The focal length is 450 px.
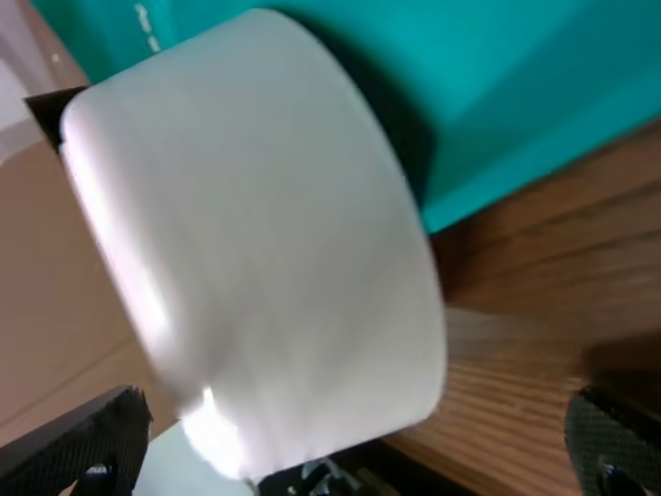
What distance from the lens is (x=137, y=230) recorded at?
74 millimetres

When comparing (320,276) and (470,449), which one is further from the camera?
(470,449)

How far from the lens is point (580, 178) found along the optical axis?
0.240 ft

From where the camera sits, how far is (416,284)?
7.9cm

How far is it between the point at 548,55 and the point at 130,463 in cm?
10.3

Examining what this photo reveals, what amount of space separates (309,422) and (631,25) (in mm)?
79

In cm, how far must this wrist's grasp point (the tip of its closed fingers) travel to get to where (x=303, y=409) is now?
1.6

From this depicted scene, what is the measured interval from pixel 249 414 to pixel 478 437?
114mm

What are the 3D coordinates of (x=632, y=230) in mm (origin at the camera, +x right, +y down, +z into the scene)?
(50, -3, 71)

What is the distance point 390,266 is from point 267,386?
30 millimetres

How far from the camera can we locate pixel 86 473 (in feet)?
0.255

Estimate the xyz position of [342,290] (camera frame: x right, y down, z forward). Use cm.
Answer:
(0.2, 0.7, 7.7)

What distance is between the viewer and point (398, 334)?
82 mm

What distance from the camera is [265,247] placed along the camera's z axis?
0.244 ft

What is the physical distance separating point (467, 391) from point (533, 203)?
0.086 m

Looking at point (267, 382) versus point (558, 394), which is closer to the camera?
point (267, 382)

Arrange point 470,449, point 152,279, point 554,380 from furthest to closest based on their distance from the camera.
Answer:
point 470,449
point 554,380
point 152,279

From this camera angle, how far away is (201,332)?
75 mm

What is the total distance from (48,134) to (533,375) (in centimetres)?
37.7

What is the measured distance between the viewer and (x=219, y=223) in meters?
0.075

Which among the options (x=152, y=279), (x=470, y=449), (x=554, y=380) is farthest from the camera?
(x=470, y=449)

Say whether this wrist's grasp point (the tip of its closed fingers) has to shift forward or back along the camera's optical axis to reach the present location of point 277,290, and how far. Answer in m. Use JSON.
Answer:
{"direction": "back", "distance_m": 0.020}

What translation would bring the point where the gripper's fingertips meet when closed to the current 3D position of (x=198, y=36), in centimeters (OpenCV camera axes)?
(-3.3, -7.9, 0.0)

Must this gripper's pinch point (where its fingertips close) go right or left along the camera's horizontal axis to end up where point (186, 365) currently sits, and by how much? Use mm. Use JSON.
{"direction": "left", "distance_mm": 30}

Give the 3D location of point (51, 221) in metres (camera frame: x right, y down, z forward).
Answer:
(-0.411, -0.040, 0.681)

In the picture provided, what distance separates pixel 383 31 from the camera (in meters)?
0.083

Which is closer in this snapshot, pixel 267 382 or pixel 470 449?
pixel 267 382
